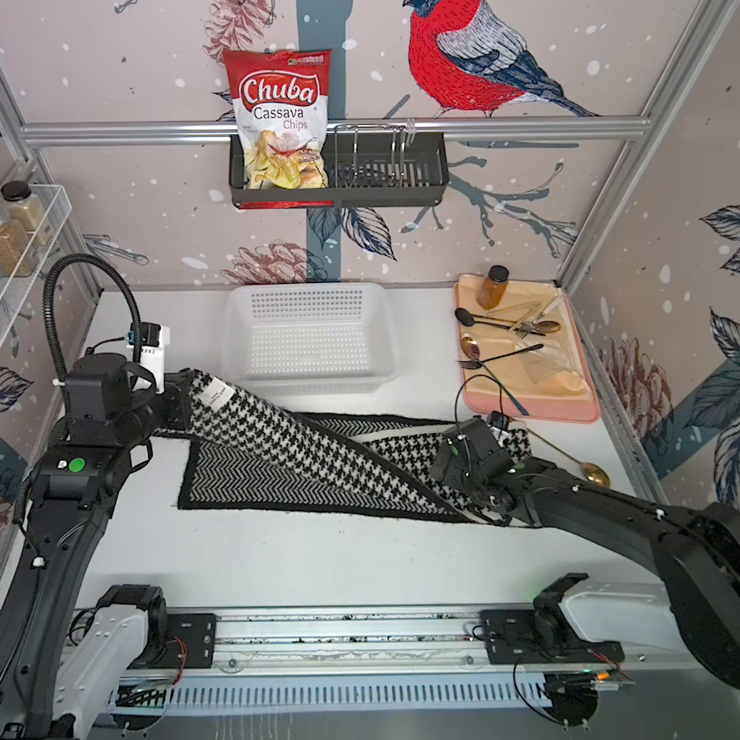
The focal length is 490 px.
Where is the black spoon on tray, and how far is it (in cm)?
(463, 316), 115.0 cm
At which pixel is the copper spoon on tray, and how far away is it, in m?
(468, 345), 1.081 m
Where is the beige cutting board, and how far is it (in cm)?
(529, 343), 111.3 cm
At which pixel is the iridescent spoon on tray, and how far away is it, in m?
(543, 324), 1.133 m
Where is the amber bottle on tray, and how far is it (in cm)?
(491, 291), 114.6 cm
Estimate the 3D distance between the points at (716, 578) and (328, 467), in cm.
53.4
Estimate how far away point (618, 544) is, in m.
0.513
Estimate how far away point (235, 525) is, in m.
0.876
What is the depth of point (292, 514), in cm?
87.3
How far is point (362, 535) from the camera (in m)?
0.851
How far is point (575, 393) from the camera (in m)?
1.016
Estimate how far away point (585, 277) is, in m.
1.204
